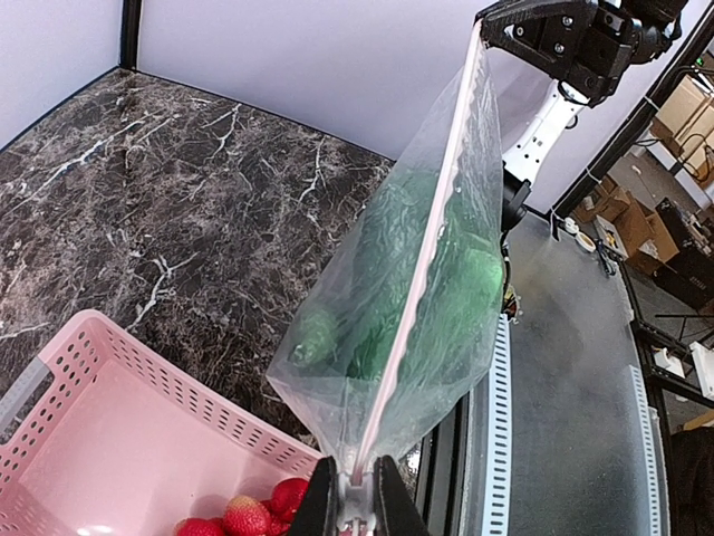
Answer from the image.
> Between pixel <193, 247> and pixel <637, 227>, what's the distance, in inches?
132.3
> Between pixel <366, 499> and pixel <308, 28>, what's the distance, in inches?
28.0
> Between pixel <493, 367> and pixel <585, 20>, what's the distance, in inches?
16.5
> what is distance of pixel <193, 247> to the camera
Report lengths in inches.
17.2
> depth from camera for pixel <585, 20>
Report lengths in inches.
7.0
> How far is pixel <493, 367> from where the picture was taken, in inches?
18.8
